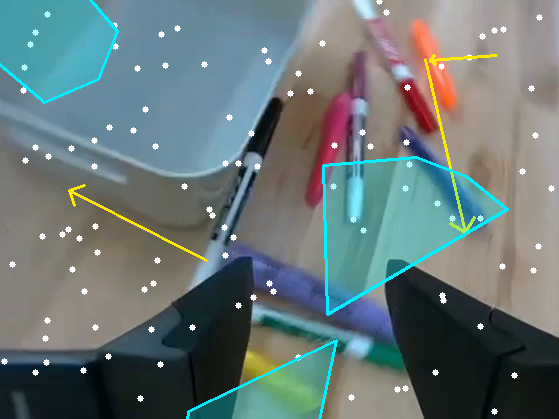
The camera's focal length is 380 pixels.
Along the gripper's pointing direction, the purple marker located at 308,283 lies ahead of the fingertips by 10.1 cm.
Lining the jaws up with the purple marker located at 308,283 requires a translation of 0.2 cm to the left and 6.2 cm down.
